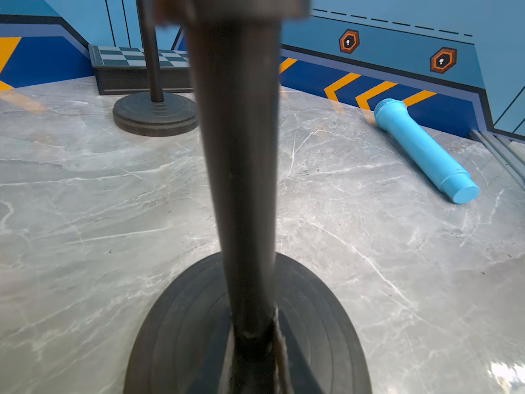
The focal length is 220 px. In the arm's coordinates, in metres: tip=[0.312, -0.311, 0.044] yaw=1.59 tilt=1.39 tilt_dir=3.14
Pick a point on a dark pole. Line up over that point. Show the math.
Dark pole: pixel (157, 91)
Where the gripper would land: (245, 353)
Error right in the picture ≈ -0.132 m
Error up in the picture ≈ 0.266 m
Picture right, in the arm's axes = (cos(yaw), sin(yaw)) = (cos(1.59), sin(1.59)) = (-0.019, 1.000)
Picture up, in the arm's axes = (-sin(yaw), cos(yaw)) = (-1.000, -0.019)
Move = error right * picture right + error up * picture up = -0.132 * (-0.019, 1.000) + 0.266 * (-1.000, -0.019) = (-0.263, -0.137) m
New position = tip + move = (0.312, -0.311) + (-0.263, -0.137) = (0.049, -0.448) m
Distance to move = sqrt((-0.263)^2 + (-0.137)^2) = 0.297 m
Already lined up (within 0.02 m)? 0.297 >= 0.02, so no
